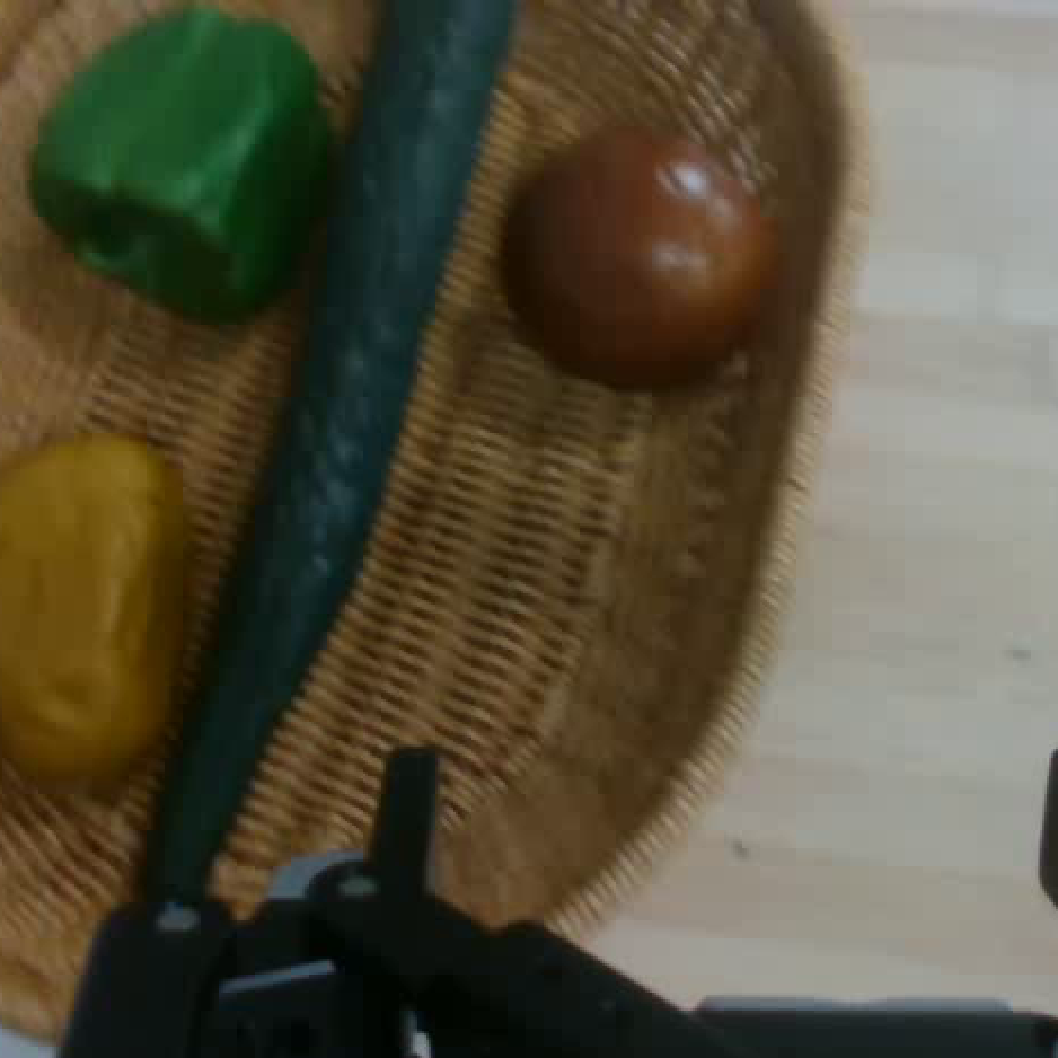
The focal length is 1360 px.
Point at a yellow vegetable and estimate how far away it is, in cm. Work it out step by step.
Location: (62, 605)
Opposite edges: (37, 783), (89, 435)
Apparent size = sqrt((89 - 37)^2 + (783 - 435)^2) = 352 px
Actual size: about 9.5 cm
Depth = focal length * actual size / apparent size = 1360 * 9.5 / 352 = 36.7 cm
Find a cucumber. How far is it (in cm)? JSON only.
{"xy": [341, 409], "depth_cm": 37.7}
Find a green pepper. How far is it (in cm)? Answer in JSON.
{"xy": [181, 156], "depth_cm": 38.9}
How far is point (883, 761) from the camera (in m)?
0.370
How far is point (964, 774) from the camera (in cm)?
36.7
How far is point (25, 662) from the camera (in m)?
0.356
